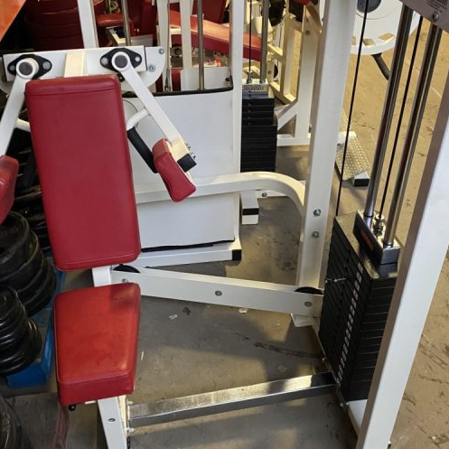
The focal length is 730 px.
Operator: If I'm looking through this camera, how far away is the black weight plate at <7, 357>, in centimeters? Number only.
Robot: 222.9
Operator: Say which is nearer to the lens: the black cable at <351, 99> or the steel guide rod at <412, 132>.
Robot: steel guide rod
